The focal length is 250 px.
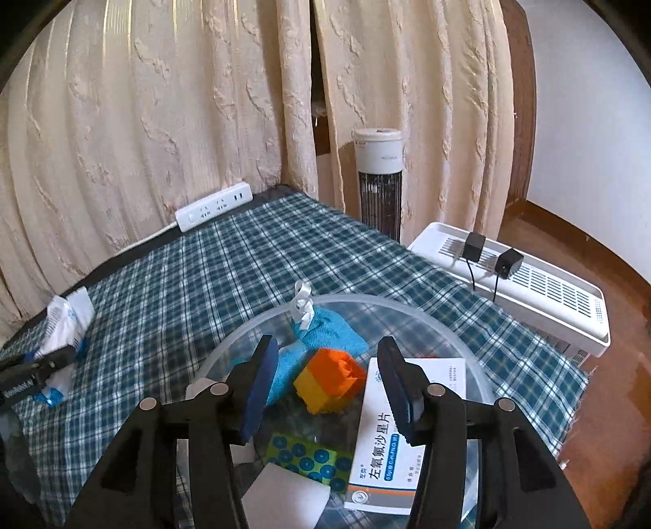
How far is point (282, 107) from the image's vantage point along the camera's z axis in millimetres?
467

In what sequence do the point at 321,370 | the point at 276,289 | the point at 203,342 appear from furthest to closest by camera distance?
the point at 276,289 → the point at 203,342 → the point at 321,370

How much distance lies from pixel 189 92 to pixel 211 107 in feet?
0.21

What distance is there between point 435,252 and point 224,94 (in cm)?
56.6

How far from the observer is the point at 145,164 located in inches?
15.32

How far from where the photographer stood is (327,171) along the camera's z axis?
596 mm

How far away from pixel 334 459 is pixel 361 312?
0.13 metres

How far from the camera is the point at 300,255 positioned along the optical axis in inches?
13.55

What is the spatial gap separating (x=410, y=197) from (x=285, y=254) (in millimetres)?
601

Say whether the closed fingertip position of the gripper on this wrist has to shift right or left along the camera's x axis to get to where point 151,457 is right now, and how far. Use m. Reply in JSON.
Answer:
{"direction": "left", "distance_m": 0.047}

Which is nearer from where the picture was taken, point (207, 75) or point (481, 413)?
point (481, 413)

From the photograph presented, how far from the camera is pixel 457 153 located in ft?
2.40

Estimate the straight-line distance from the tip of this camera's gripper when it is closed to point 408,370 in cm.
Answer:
5.4

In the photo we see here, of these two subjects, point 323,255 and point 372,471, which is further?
point 323,255

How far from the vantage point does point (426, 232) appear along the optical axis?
59.2cm

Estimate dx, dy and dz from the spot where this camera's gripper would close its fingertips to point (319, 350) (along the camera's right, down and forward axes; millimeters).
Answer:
(-6, 16, 43)

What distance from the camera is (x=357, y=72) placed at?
1.596 ft

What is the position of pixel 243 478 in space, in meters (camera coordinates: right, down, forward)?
(-0.062, 0.152, 0.135)

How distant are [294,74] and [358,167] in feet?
0.91

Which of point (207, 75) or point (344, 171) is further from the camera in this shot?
point (344, 171)

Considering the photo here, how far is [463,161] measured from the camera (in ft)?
2.51

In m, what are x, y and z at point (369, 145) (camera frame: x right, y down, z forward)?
(0.097, -0.293, 0.506)

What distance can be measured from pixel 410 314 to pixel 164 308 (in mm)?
310

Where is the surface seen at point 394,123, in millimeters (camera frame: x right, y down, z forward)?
(177, -398, 548)

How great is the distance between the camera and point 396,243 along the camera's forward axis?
0.34 metres

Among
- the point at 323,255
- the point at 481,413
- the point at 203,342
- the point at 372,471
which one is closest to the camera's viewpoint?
the point at 481,413

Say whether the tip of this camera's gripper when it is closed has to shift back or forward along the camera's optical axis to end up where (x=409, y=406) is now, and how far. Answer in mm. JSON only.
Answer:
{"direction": "back", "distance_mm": 62}
